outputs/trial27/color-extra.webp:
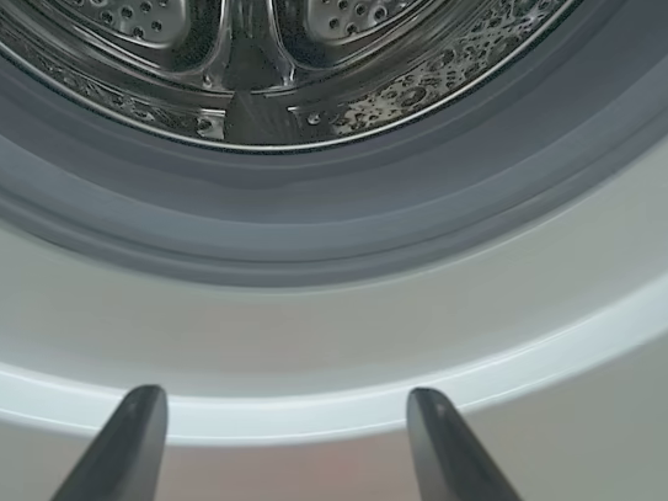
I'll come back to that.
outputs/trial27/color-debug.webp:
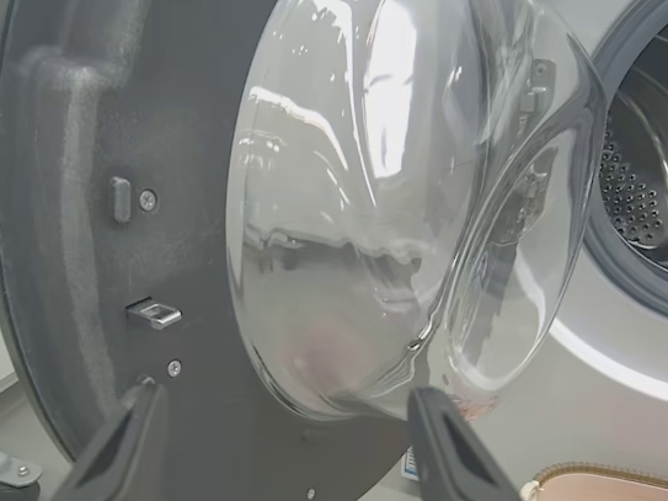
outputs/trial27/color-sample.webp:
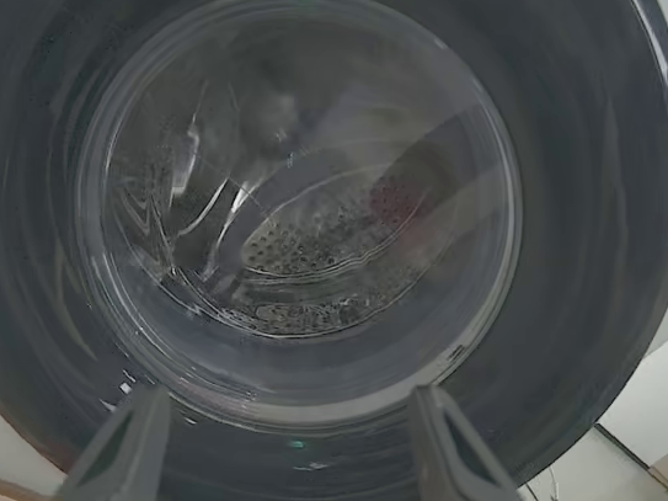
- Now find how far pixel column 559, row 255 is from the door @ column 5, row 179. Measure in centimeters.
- approximately 33.7 centimeters
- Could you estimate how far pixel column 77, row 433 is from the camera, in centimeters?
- approximately 38.9 centimeters
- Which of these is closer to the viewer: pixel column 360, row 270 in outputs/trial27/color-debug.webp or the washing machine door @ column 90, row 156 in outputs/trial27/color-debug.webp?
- the washing machine door @ column 90, row 156 in outputs/trial27/color-debug.webp
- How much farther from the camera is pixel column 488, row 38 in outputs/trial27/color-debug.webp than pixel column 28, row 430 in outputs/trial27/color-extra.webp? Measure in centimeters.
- 9.2 centimeters
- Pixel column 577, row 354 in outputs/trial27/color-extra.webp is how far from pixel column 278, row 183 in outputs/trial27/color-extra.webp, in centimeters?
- approximately 13.8 centimeters
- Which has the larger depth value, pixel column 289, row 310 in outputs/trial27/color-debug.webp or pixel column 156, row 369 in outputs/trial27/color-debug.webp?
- pixel column 289, row 310 in outputs/trial27/color-debug.webp
